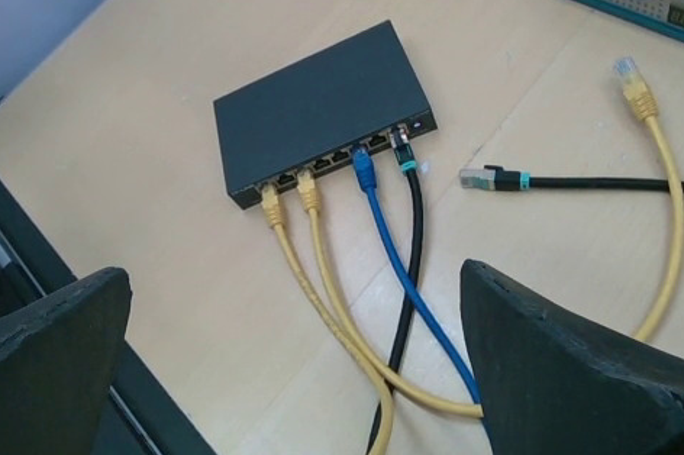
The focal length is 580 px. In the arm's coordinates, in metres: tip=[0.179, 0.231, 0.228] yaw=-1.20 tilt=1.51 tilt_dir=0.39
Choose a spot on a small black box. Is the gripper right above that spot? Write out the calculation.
Small black box: pixel (299, 119)
Where the gripper would land: (447, 448)
Error right in the image ≈ -0.069 m
Error up in the image ≈ 0.229 m
Image right, in the arm's axes = (cos(yaw), sin(yaw)) = (cos(-1.20), sin(-1.20)) = (0.362, -0.932)
Image up, in the arm's axes = (-sin(yaw), cos(yaw)) = (0.932, 0.362)
Move = error right × image right + error up × image up = -0.069 × (0.362, -0.932) + 0.229 × (0.932, 0.362) = (0.188, 0.147) m
Target = tip + move = (0.179, 0.231) + (0.188, 0.147) = (0.367, 0.378) m
Distance to move = √(0.188² + 0.147²) = 0.239 m
Lined up (within 0.02 m)? 0.239 ≥ 0.02, so no
